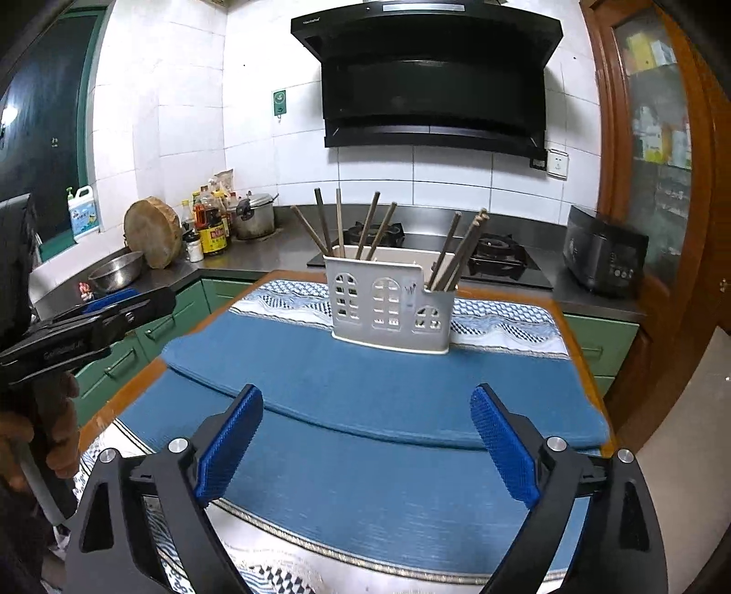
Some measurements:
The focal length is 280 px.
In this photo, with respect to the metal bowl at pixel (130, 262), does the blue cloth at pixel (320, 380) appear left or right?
right
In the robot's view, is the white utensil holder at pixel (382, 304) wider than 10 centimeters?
yes
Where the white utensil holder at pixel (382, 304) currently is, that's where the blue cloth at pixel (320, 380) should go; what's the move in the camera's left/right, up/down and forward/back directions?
8.6 centimeters right / 10.6 centimeters up / 2.3 centimeters forward
